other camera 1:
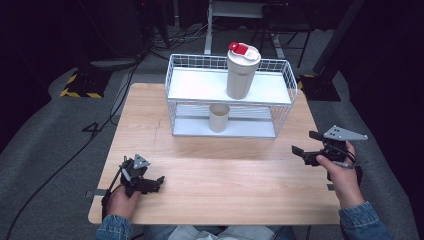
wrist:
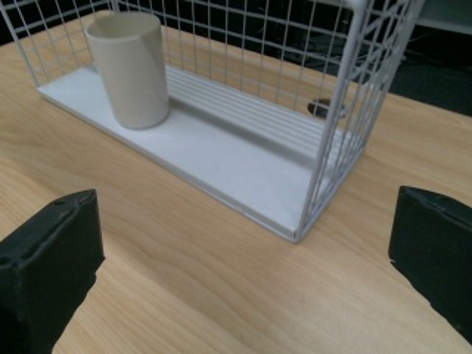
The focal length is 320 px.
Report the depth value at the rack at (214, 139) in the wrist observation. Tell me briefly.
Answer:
The camera is 0.341 metres from the rack at (214, 139) in the wrist observation.
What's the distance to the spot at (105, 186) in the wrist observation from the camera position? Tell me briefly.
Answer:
Close to 0.311 metres.
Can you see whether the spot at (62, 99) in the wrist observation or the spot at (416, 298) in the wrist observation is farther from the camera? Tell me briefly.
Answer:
The spot at (62, 99) in the wrist observation is deeper.
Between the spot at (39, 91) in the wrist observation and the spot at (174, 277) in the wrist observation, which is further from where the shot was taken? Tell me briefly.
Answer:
The spot at (39, 91) in the wrist observation.
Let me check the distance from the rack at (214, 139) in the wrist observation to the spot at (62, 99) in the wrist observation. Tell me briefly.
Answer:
Approximately 0.219 metres.
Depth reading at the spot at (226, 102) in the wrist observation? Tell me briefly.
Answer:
It's 0.390 metres away.
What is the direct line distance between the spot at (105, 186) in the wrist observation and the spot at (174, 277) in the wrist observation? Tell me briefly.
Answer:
They're about 0.124 metres apart.
